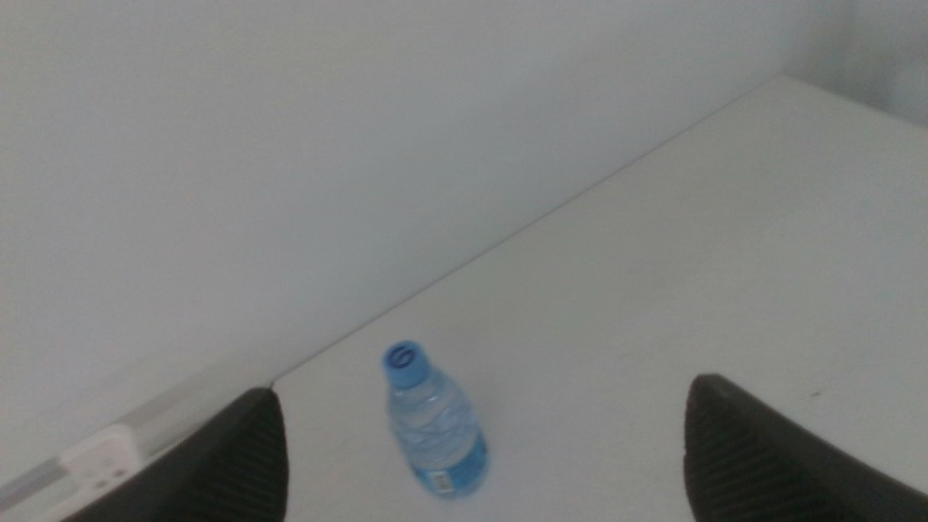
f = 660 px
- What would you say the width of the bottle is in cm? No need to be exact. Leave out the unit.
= 6
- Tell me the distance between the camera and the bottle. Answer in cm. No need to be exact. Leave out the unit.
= 49
